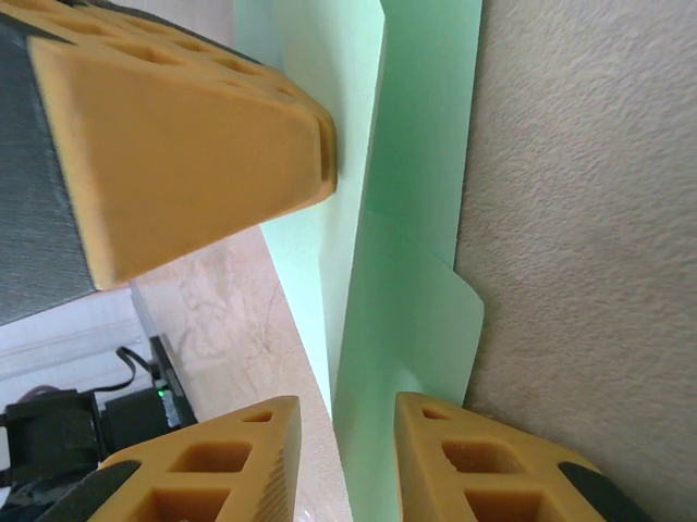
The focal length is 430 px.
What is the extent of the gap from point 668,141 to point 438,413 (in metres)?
0.06

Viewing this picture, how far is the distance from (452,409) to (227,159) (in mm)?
61

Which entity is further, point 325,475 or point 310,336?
point 325,475

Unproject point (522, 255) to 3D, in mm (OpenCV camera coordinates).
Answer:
(29, -1, 70)

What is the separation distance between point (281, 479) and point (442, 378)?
0.04 m

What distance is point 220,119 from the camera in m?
0.06

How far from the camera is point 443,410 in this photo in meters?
0.08

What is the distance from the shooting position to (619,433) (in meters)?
0.06

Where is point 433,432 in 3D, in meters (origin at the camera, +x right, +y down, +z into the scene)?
(0.015, 0.030, 0.073)

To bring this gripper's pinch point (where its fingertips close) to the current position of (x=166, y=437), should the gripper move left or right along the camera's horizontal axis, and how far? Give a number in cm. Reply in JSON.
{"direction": "left", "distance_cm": 3.1}

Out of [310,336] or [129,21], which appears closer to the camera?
[129,21]

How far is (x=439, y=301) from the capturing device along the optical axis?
86mm

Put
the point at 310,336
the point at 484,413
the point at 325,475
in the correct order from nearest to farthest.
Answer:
1. the point at 484,413
2. the point at 310,336
3. the point at 325,475

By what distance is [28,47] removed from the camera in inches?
2.09

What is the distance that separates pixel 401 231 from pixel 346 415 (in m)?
0.05

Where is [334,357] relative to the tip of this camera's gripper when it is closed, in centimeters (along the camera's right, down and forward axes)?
(-0.4, -0.7, 2.2)

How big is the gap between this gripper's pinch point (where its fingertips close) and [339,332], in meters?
0.02

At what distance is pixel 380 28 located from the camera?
0.259 feet

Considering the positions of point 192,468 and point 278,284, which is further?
point 278,284

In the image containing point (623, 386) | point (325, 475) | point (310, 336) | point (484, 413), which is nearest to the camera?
point (623, 386)

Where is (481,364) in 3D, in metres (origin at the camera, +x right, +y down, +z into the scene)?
(0.026, 0.020, 0.082)

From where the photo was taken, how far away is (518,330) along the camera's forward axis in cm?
7.3

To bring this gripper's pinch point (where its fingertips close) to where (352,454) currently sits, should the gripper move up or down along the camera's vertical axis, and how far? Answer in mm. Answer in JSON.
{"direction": "down", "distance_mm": 18}

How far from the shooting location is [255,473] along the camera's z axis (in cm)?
6.2

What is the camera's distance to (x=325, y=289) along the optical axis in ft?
0.39

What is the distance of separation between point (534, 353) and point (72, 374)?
800mm

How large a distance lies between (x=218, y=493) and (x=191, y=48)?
8.7 centimetres
